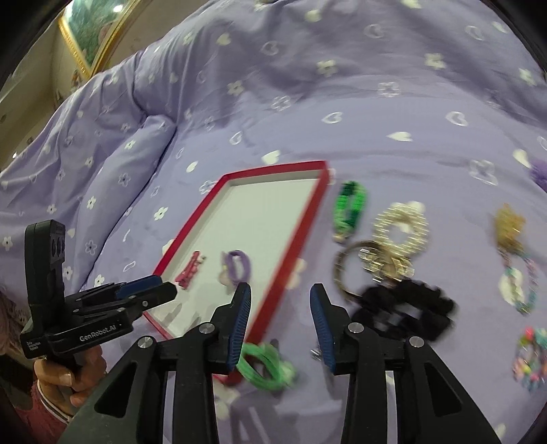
### From where this photo was taken, how far away is pixel (252, 154)? I need it in cm.
42.3

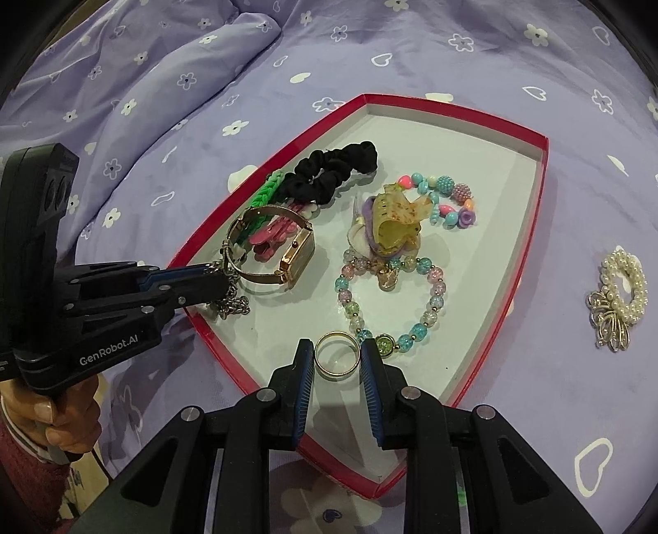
### From where this photo was taken, how far away is pixel (332, 344)? I need it in cm.
13.6

